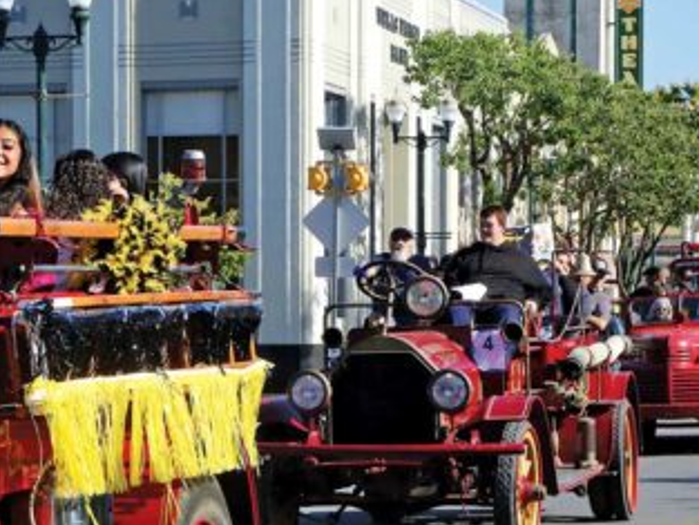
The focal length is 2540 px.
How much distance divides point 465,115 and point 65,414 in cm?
4453

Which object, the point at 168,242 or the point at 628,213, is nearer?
the point at 168,242

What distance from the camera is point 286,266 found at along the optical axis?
4349 centimetres

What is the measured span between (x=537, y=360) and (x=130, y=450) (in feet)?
31.8

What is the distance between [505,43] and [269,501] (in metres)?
37.1

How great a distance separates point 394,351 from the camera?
15676mm

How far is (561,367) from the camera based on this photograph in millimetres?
17605

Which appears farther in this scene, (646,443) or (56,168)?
(646,443)

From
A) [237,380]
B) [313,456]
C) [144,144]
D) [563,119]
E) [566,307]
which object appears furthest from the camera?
[563,119]

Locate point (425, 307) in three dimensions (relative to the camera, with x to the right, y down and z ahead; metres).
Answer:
(0.49, 0.29, 16.38)

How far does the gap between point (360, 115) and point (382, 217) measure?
3710 millimetres

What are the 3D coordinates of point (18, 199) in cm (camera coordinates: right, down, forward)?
(-108, -21, 827)

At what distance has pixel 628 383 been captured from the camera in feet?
61.8

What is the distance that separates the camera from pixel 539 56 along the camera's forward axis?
173 ft

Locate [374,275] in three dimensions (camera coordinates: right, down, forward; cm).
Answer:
(16, 9, 1679)

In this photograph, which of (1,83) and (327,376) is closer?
(327,376)

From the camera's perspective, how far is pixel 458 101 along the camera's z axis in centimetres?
5158

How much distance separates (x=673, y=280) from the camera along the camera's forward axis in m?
32.9

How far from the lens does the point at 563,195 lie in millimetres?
56188

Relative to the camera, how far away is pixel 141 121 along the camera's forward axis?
44.0 meters

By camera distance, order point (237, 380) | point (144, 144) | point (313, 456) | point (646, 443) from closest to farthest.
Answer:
point (237, 380) < point (313, 456) < point (646, 443) < point (144, 144)

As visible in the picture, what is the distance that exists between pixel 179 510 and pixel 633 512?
1082cm

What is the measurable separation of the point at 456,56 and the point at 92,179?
40.5 meters
